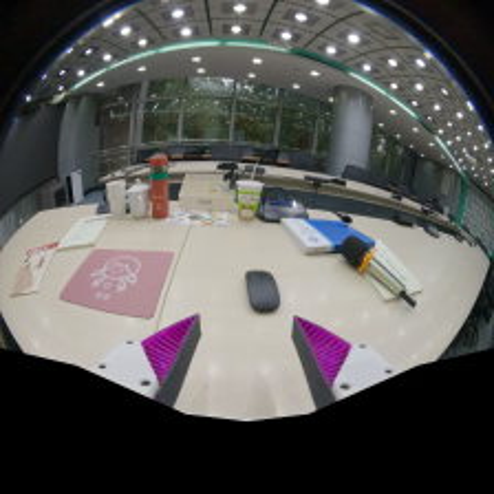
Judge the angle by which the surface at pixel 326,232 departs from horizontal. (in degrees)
2 deg
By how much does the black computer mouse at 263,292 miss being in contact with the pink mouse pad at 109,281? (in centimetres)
16.6 cm
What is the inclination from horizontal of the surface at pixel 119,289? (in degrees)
0 deg
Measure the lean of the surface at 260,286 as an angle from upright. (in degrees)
88 deg
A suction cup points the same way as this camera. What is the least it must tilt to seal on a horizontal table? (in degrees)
60 deg
